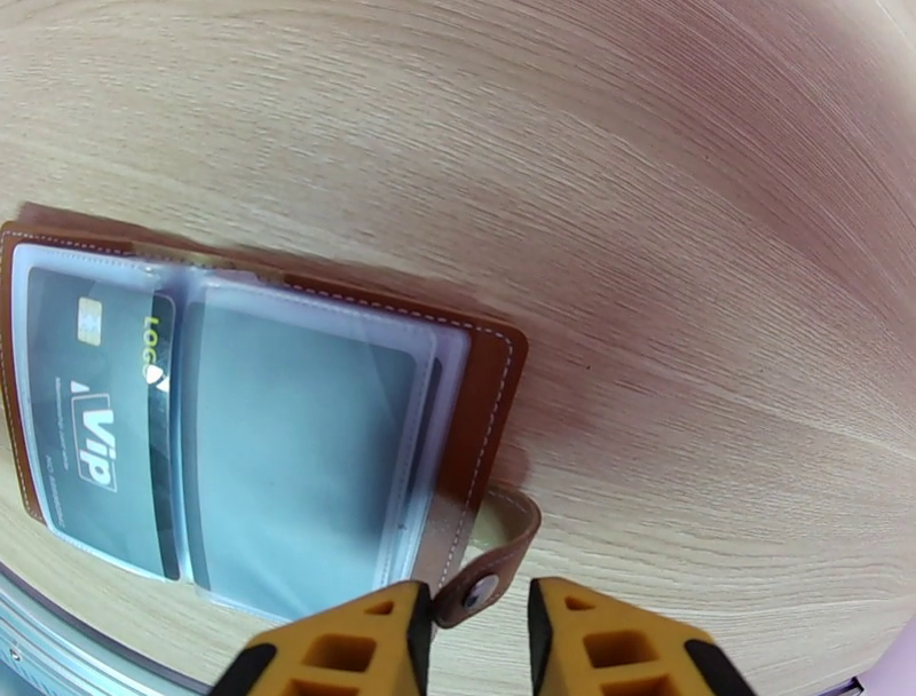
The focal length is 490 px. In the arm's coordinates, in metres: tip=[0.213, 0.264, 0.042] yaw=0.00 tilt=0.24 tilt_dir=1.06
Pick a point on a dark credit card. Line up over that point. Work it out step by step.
Dark credit card: pixel (100, 337)
Spot straight below the gripper: (484, 582)
Error right in the image ≈ -0.091 m
Error up in the image ≈ 0.054 m
Image right, in the arm's axes = (cos(yaw), sin(yaw)) = (cos(0.00), sin(0.00)) = (1.000, 0.000)
Image up, in the arm's axes = (-sin(yaw), cos(yaw)) = (0.000, 1.000)
Move = error right × image right + error up × image up = -0.091 × (1.000, 0.000) + 0.054 × (0.000, 1.000) = (-0.091, 0.054) m
Target = tip + move = (0.213, 0.264) + (-0.091, 0.054) = (0.122, 0.318) m
Distance to move = √((-0.091)² + 0.054²) = 0.106 m
Lined up to begin with (within 0.02 m)? 0.106 ≥ 0.02, so no
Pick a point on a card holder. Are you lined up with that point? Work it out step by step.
Card holder: pixel (271, 436)
Spot straight below the gripper: (484, 582)
Error right in the image ≈ -0.045 m
Error up in the image ≈ 0.029 m
Image right, in the arm's axes = (cos(yaw), sin(yaw)) = (cos(0.00), sin(0.00)) = (1.000, 0.000)
Image up, in the arm's axes = (-sin(yaw), cos(yaw)) = (0.000, 1.000)
Move = error right × image right + error up × image up = -0.045 × (1.000, 0.000) + 0.029 × (0.000, 1.000) = (-0.045, 0.029) m
Target = tip + move = (0.213, 0.264) + (-0.045, 0.029) = (0.168, 0.293) m
Distance to move = √((-0.045)² + 0.029²) = 0.054 m
Lined up (within 0.02 m)? 0.054 ≥ 0.02, so no
